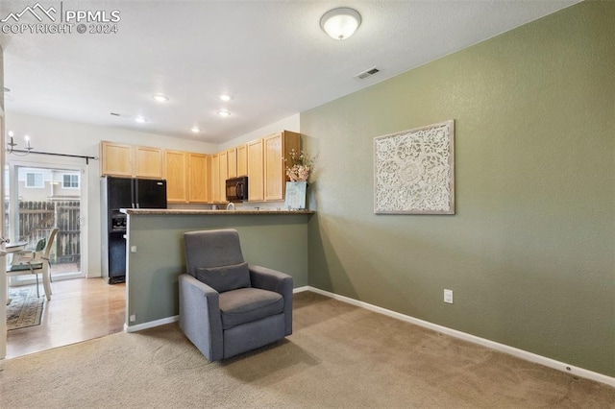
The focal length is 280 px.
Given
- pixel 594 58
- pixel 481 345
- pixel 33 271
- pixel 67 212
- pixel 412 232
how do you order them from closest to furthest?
pixel 594 58, pixel 481 345, pixel 412 232, pixel 33 271, pixel 67 212

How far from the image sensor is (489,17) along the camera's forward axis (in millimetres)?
2227

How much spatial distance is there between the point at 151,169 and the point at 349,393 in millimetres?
5246

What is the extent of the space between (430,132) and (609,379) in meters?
2.34

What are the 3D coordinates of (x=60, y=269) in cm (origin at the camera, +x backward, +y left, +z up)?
(-498, 444, -116)

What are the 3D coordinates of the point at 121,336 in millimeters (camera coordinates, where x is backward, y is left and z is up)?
(-2693, 1805, -1282)

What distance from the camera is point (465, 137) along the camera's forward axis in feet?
8.73

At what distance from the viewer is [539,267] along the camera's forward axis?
7.37 feet

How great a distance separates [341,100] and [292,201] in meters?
1.62

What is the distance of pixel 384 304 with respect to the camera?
3301 mm

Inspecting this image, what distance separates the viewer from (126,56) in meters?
2.72

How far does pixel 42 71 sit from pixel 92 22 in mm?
1371

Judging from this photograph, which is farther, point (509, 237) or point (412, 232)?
point (412, 232)

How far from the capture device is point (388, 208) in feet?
10.6

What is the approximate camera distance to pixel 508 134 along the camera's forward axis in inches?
94.6

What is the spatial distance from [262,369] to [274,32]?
109 inches

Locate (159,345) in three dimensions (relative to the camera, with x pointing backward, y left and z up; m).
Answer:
(-2.53, 1.35, -1.28)

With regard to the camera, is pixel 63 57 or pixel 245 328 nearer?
pixel 245 328

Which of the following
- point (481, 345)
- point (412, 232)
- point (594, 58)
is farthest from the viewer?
point (412, 232)

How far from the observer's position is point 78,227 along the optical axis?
200 inches

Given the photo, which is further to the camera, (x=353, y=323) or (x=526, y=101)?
(x=353, y=323)

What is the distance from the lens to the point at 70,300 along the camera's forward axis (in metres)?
3.78

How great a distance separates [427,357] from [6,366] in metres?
3.39
